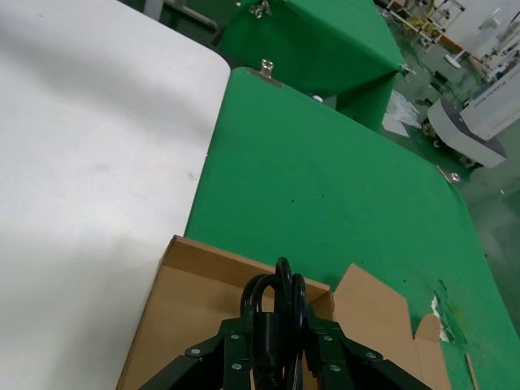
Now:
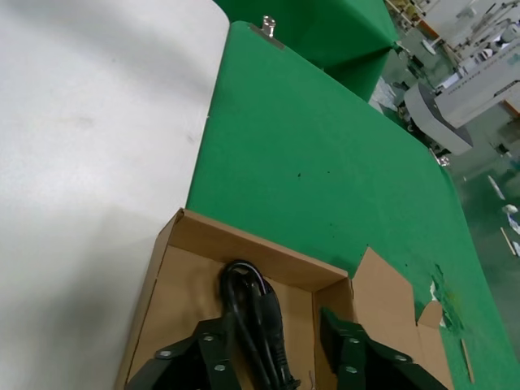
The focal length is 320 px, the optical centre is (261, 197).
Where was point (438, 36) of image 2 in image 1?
[462, 49]
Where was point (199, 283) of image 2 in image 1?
[193, 298]
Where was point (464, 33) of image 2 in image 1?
[489, 44]
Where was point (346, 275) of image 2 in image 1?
[328, 288]
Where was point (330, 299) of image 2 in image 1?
[315, 312]
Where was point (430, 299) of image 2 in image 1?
[429, 313]
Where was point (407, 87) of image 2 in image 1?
[430, 103]
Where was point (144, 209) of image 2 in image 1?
[148, 236]
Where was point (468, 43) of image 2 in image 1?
[495, 53]
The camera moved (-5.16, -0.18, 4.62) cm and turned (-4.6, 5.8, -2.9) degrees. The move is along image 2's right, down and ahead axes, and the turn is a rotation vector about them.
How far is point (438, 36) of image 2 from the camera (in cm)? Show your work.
In image 1: (462, 49)
Lens distortion: small
Corrected for the turn = (462, 49) rotated by (4.6, -5.8, 2.9) degrees = (434, 36)
Parallax in x = 434 - 438 = -4 px, too small to triangulate
Depth ~ 560.4 cm
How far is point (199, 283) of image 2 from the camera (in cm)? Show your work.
In image 1: (193, 298)
Lens distortion: small
Corrected for the turn = (193, 298) rotated by (4.6, -5.8, 2.9) degrees = (156, 268)
Parallax in x = 156 - 199 = -43 px
Pixels from centre = 156 - 261 = -105 px
Depth = (focal length * move right - pixels from centre * move ahead) / parallax = (320 * (-5.16) - (-105) * 4.62) / (-43) = (-1651.2 - (-485.1)) / (-43) = -1166.1 / (-43) = 27.1 cm
